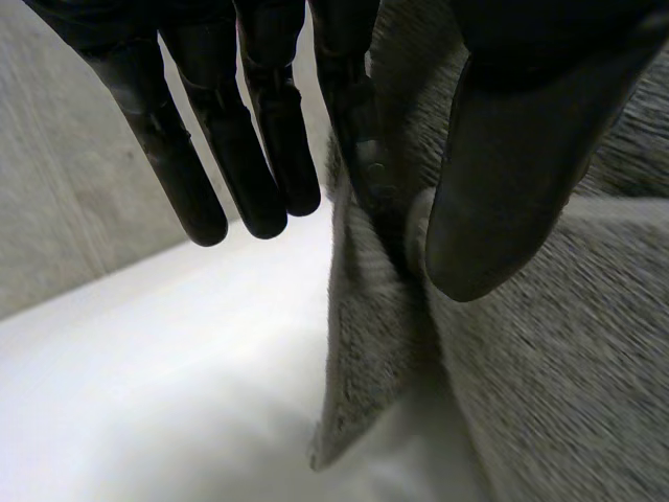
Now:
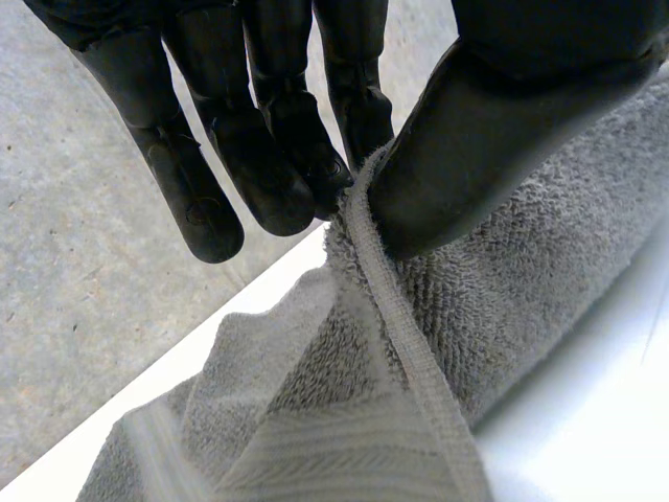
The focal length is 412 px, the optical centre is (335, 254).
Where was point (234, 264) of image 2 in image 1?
[99, 250]
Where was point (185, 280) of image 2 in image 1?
[32, 255]
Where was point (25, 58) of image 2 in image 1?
out of view
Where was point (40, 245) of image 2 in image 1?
out of view
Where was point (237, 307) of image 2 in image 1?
[80, 300]
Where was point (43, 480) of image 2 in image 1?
out of view
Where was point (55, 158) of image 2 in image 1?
out of view
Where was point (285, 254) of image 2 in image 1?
[163, 252]
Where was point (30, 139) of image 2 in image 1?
out of view
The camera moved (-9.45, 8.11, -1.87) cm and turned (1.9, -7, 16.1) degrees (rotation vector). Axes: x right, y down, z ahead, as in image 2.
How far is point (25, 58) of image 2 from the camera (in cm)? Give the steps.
In image 1: out of view, so can't triangulate
Depth by eye: about 50.5 cm
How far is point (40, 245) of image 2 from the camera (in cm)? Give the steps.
In image 1: out of view, so can't triangulate
Depth by eye: about 49.6 cm
